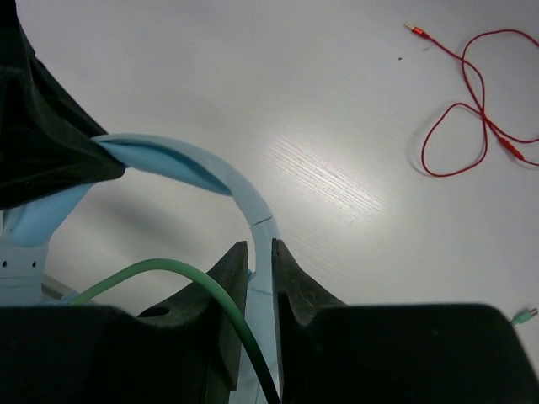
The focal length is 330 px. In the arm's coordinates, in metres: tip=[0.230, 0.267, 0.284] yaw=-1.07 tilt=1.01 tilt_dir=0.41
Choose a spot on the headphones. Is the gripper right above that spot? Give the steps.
Headphones: pixel (29, 225)
Where the gripper would land: (237, 247)
Offset right in the picture ≈ -0.138 m
Offset up in the picture ≈ 0.015 m
Picture right, in the arm's axes = (cos(yaw), sin(yaw)) = (cos(-1.07), sin(-1.07)) = (0.480, -0.877)
Picture up, in the arm's axes = (-sin(yaw), cos(yaw)) = (0.877, 0.480)
Move = offset right × picture right + offset up × picture up = -0.138 × (0.480, -0.877) + 0.015 × (0.877, 0.480) = (-0.053, 0.128) m
New position = tip + move = (0.230, 0.267) + (-0.053, 0.128) = (0.177, 0.395) m
Distance to move = √((-0.053)² + 0.128²) = 0.139 m
Lined up (within 0.02 m)? 0.139 ≥ 0.02, so no
